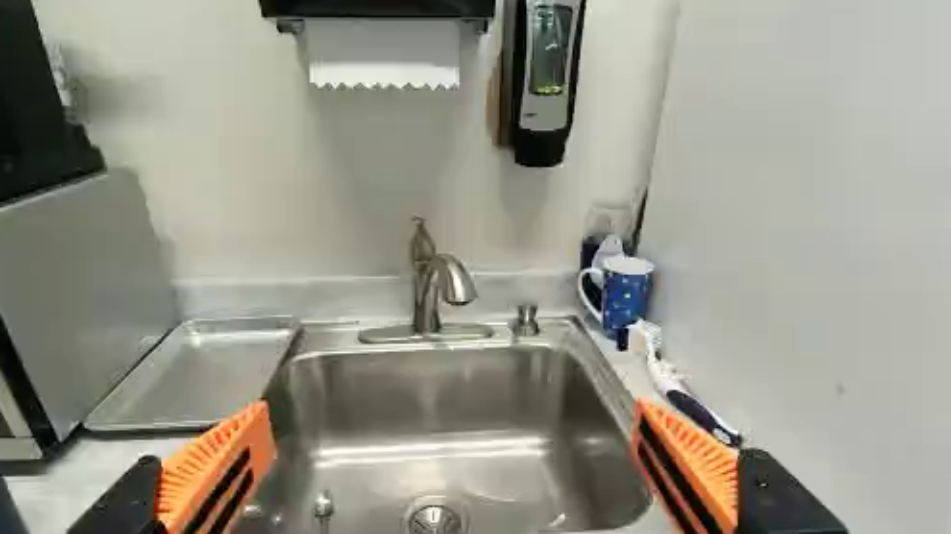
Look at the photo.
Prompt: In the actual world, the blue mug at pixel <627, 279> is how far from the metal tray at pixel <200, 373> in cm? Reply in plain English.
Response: About 75.3 cm apart.

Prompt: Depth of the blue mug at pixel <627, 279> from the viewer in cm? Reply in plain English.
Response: About 80.5 cm from the camera.

